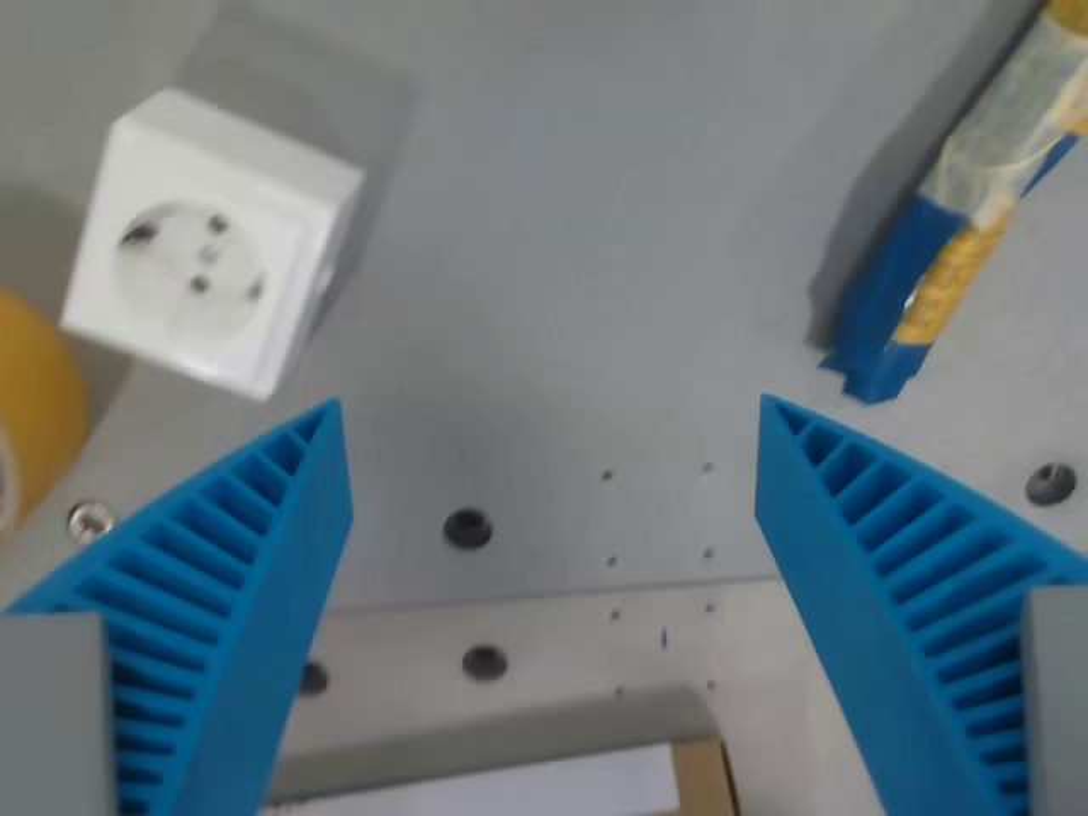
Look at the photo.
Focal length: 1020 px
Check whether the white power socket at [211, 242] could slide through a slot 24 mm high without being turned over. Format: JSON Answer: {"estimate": false}
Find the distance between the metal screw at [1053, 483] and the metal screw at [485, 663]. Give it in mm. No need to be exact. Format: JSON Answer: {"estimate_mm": 222}
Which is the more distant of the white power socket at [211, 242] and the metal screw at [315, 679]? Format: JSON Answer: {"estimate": "metal screw"}
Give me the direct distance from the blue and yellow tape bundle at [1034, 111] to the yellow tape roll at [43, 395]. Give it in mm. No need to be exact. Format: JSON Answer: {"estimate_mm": 307}
